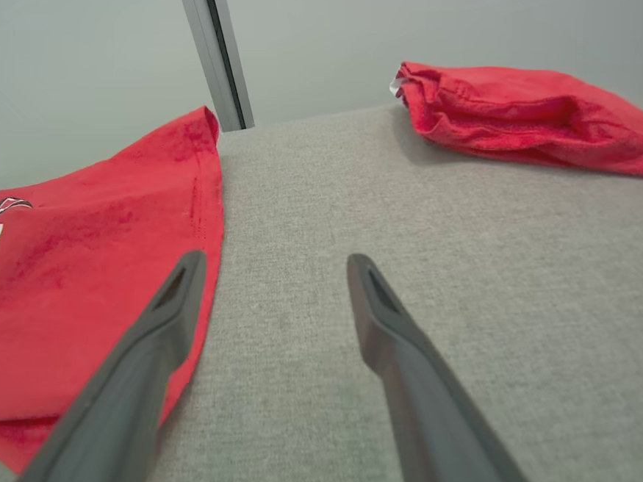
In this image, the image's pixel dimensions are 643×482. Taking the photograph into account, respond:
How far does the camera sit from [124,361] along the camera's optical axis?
0.064 m

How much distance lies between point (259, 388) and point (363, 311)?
0.077m

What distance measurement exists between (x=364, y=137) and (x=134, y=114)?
501 mm

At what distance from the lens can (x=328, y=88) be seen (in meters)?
0.621

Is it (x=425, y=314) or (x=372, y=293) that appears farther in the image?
(x=425, y=314)

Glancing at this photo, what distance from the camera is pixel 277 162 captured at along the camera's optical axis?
0.938 feet

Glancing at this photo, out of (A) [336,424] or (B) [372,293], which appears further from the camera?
(A) [336,424]

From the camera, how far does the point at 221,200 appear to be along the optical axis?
22.9cm

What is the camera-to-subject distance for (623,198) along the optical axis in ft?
0.699

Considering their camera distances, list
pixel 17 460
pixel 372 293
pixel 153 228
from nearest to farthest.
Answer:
pixel 372 293 → pixel 17 460 → pixel 153 228

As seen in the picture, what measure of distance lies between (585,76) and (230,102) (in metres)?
0.604

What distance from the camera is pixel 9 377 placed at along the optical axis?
14.4cm

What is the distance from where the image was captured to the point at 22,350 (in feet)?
0.504

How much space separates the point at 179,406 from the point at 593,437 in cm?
15.0

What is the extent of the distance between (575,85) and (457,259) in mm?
216

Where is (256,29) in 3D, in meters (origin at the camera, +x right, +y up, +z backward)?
(-0.103, 0.333, -0.553)

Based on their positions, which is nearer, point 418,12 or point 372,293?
point 372,293

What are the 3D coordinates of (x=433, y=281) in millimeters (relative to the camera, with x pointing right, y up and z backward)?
(53, -19, -178)

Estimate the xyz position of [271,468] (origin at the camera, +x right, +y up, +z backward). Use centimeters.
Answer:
(-1.8, -8.0, -12.3)

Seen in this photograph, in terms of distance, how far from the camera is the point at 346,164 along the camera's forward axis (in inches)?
10.58

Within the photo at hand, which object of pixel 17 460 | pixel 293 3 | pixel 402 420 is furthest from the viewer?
pixel 293 3

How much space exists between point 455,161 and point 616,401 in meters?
0.165

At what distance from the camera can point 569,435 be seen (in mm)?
127
